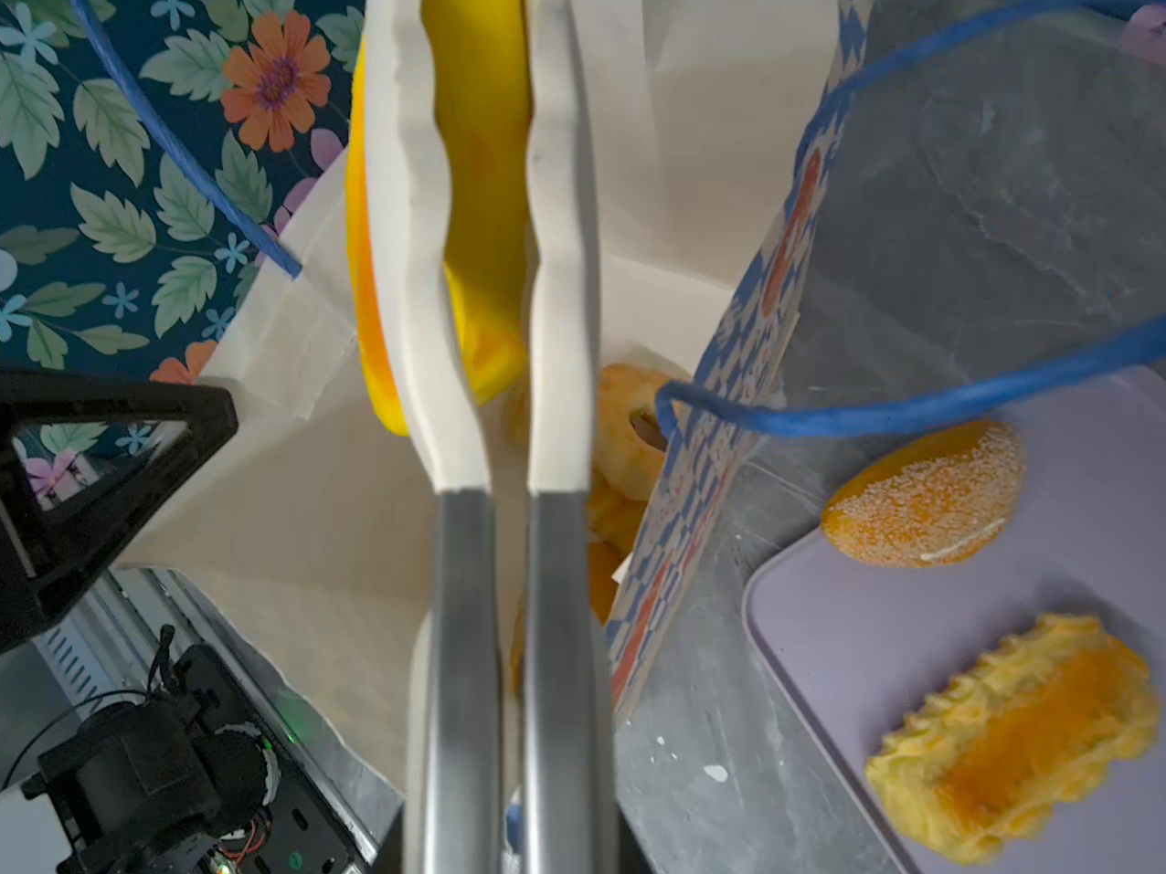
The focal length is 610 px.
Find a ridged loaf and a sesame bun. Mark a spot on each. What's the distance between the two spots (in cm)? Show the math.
Ridged loaf: at (1011, 735), depth ~ 30.7 cm
Sesame bun: at (927, 498), depth ~ 32.6 cm
Difference in the image plane ~ 11.4 cm
Depth difference = 32.6 - 30.7 = 1.9 cm
Total distance = sqrt(difference in the image plane**2 + depth difference**2) = sqrt(11.4**2 + 1.9**2) = 11.6 cm
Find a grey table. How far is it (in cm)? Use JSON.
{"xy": [773, 849], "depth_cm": 36.2}
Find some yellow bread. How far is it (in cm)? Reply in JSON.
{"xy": [479, 185], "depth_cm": 9.5}
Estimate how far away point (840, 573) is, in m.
0.38
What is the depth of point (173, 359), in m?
0.57
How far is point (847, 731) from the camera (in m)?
0.36
